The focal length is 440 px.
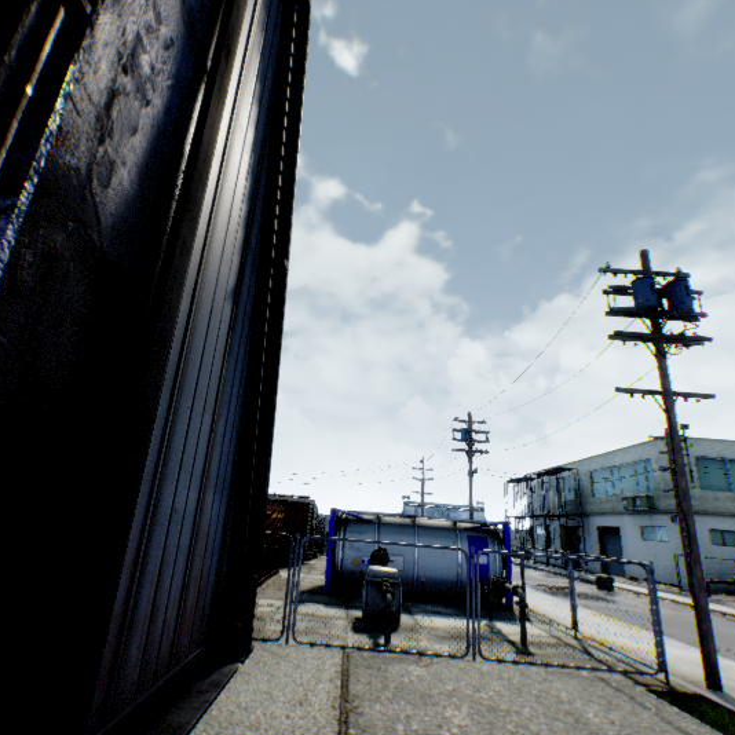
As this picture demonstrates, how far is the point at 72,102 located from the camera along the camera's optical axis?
2.43m

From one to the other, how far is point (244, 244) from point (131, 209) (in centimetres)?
309

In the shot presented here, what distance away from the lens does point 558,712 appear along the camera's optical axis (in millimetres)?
5478

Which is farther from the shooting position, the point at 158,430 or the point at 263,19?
the point at 263,19

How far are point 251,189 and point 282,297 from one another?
1.82m

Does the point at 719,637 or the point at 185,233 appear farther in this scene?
the point at 719,637

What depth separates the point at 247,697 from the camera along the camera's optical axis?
5.02 meters

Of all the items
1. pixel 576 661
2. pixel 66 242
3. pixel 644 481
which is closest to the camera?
pixel 66 242

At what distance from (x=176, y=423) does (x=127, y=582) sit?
142 centimetres

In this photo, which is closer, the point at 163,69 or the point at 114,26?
the point at 114,26

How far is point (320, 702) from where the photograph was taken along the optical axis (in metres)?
5.07

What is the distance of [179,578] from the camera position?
456 cm

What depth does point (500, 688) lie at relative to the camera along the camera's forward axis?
20.1 ft

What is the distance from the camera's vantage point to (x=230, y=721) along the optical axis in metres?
4.38

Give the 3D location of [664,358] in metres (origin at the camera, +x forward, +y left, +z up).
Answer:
(11.03, -7.16, 0.21)

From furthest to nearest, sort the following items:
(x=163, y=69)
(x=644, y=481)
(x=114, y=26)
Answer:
(x=644, y=481)
(x=163, y=69)
(x=114, y=26)

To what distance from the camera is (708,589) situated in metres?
26.5

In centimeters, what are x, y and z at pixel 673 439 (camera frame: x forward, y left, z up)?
(1039, -697, -166)

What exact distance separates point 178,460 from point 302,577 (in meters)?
17.9

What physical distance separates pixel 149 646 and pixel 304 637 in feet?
22.3

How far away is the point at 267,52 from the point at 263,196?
81.7 inches

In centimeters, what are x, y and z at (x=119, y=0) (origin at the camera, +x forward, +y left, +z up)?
(281, 162, 237)

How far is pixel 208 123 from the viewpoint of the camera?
405 centimetres
